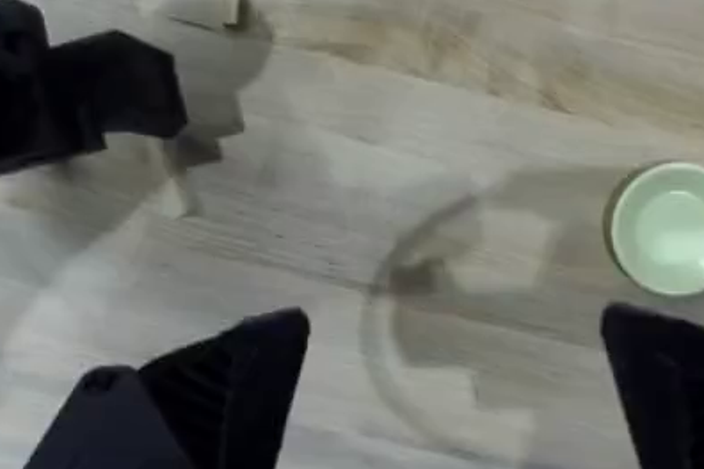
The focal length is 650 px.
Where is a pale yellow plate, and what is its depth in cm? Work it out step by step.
Pixel: (678, 215)
Endpoints: (676, 164), (676, 295)
Apparent size = 295 − 164 = 131 px
Physical size ≈ 7.9 cm
Depth = focal length × physical size / apparent size = 650 × 7.9 / 131 = 39.2 cm
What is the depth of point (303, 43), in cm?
39.6
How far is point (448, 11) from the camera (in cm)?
39.2
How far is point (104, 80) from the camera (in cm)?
30.1
